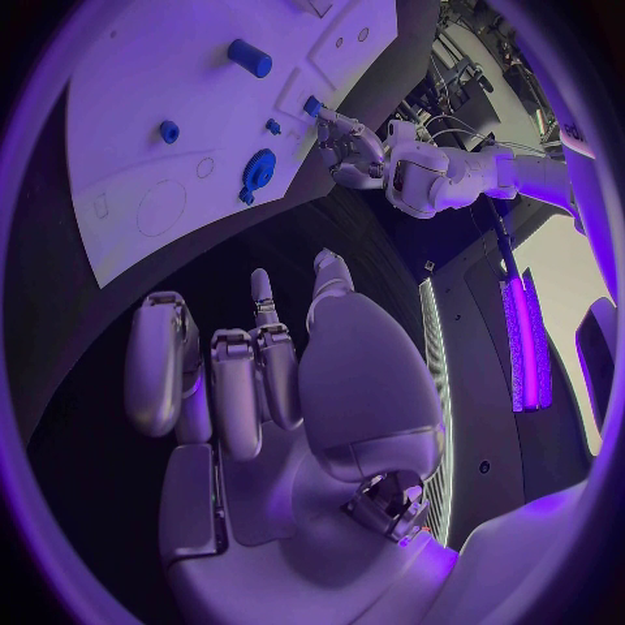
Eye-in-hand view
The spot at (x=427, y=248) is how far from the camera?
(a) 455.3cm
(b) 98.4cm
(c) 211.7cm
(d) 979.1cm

c

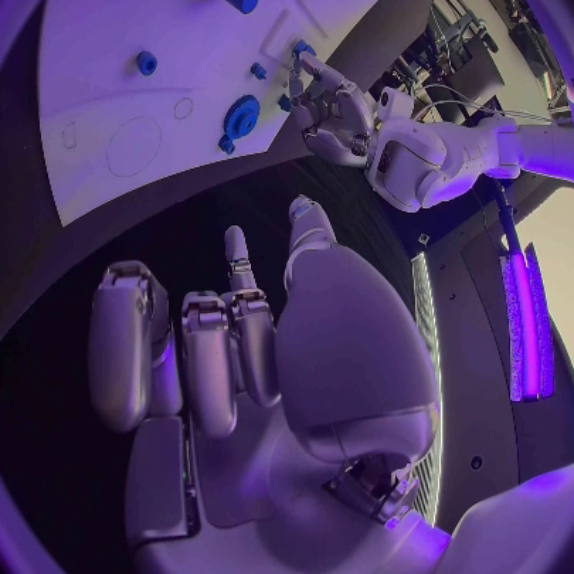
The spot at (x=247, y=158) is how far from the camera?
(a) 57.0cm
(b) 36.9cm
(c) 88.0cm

b

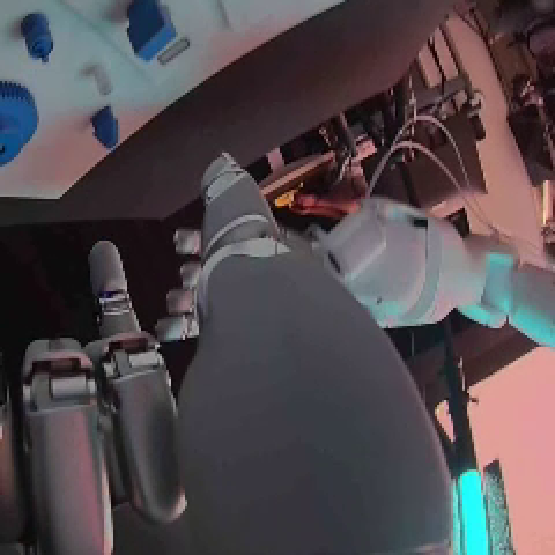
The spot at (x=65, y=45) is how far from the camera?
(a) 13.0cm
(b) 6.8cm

a

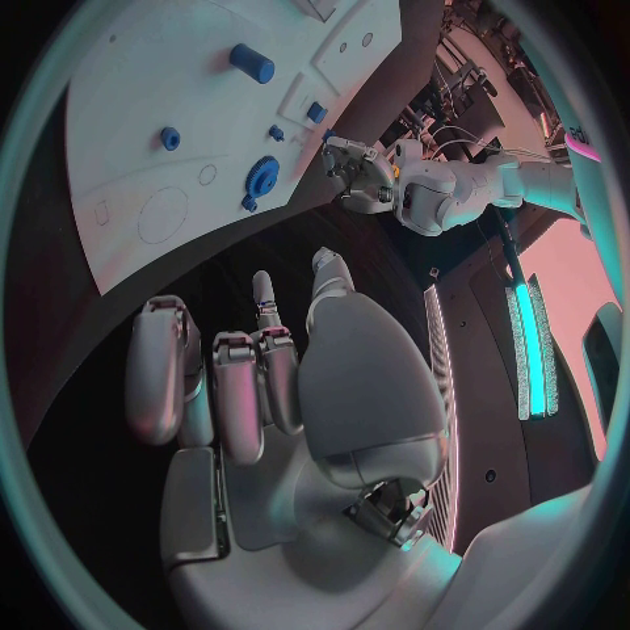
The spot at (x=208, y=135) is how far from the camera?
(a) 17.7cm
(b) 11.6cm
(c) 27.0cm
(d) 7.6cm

b

